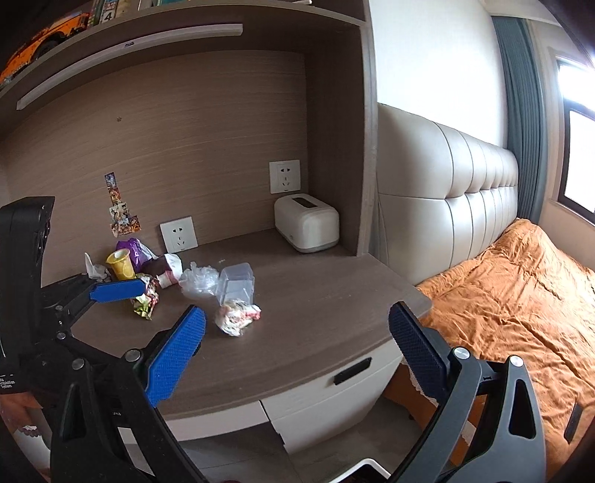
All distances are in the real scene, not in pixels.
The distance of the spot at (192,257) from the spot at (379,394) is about six hundred forty-four millimetres.
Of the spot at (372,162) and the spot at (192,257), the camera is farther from the spot at (192,257).
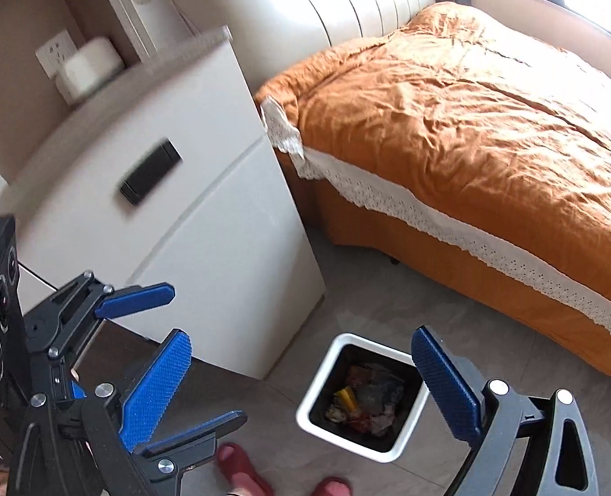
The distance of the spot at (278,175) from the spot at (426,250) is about three hundred eighty-six millimetres.
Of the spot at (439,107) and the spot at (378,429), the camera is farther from the spot at (378,429).
